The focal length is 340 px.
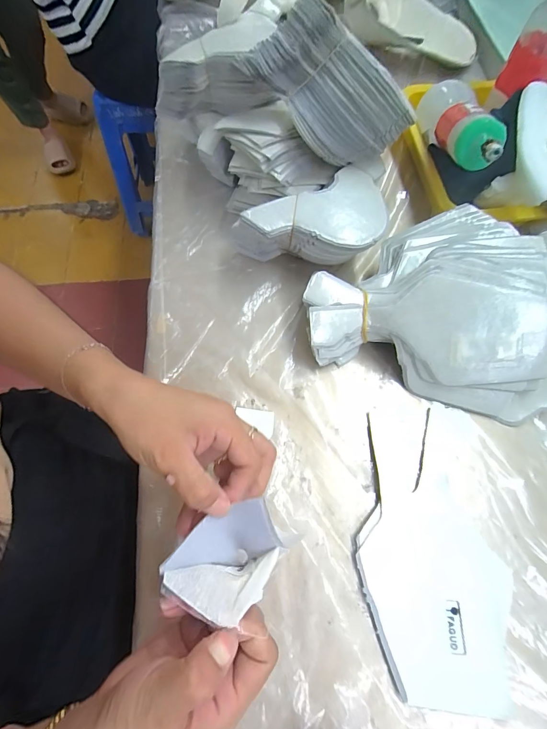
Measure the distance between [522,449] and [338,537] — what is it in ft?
0.643

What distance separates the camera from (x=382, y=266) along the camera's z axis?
37.1 cm

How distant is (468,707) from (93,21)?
1271 millimetres

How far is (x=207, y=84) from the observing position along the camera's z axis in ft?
1.243

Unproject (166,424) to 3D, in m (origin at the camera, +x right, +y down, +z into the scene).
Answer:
(-0.067, 0.038, 0.214)

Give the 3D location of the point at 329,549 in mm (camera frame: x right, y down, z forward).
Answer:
(49, 159, 295)

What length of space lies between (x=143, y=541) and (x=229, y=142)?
410mm

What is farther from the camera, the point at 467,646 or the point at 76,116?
the point at 76,116

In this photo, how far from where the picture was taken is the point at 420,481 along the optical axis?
12.26 inches

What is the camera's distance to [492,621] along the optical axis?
0.885 feet

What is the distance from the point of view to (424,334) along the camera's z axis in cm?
31.4

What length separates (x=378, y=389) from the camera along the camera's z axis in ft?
1.150

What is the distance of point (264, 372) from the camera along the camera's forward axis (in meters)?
0.355

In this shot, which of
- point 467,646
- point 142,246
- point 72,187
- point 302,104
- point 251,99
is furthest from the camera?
point 72,187

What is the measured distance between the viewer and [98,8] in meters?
0.757

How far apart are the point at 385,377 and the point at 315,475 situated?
12.4cm

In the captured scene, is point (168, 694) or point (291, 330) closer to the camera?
point (168, 694)

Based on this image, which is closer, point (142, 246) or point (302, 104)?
point (302, 104)

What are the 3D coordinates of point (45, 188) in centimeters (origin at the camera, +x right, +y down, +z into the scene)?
(-97.9, -75.5, 147.0)

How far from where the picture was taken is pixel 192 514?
0.235 metres

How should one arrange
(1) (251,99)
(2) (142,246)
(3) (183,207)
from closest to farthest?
1. (1) (251,99)
2. (3) (183,207)
3. (2) (142,246)

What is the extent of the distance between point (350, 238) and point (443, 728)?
15.71 inches

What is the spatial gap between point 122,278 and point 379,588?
4.272ft
